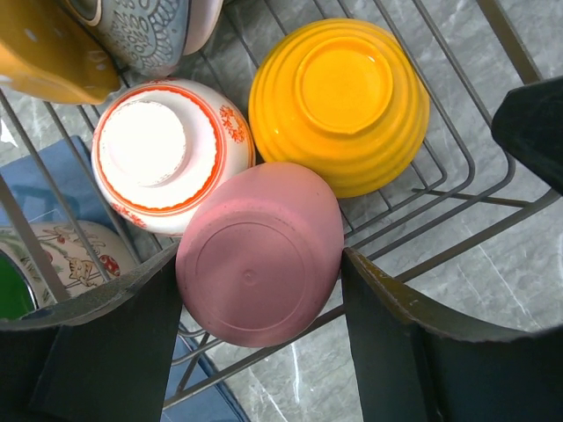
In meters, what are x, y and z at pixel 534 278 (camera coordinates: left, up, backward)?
(-0.198, -0.051, -0.266)

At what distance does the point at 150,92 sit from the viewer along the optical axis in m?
0.210

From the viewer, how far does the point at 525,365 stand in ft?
0.135

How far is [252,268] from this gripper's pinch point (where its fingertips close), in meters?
0.035

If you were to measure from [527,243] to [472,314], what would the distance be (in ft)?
0.229

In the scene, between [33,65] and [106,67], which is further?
[106,67]

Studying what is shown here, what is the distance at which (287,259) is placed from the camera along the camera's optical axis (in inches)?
4.48

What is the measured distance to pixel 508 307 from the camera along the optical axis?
0.267 metres

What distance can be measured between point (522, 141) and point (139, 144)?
0.180m

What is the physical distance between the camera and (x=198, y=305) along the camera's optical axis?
118 mm

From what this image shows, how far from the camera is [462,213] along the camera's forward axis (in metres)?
0.268

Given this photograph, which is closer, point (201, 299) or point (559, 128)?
point (559, 128)

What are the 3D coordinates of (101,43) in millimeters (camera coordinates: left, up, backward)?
(121, 115, -231)

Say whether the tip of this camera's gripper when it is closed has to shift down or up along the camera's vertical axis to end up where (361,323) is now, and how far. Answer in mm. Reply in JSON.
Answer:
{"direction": "down", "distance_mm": 17}

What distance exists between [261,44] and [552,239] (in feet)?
0.901

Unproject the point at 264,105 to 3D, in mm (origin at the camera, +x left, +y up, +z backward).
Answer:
(11, 71, -227)

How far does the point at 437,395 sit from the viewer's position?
0.062 metres

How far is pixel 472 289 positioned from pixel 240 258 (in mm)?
230

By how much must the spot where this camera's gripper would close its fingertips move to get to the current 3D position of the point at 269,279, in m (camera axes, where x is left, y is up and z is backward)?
(-0.002, -0.004, 0.034)

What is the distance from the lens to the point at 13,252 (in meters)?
0.175

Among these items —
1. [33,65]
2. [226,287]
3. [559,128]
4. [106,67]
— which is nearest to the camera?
[559,128]

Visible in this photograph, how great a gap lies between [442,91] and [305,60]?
0.130m

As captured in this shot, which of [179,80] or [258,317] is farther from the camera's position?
[179,80]

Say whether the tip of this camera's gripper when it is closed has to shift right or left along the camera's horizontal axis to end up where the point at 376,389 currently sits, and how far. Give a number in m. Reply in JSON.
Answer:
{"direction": "right", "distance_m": 0.032}

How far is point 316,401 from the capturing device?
27.6cm

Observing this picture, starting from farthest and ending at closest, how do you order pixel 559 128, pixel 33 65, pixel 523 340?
pixel 33 65
pixel 559 128
pixel 523 340

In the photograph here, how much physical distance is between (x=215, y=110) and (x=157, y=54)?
0.046m
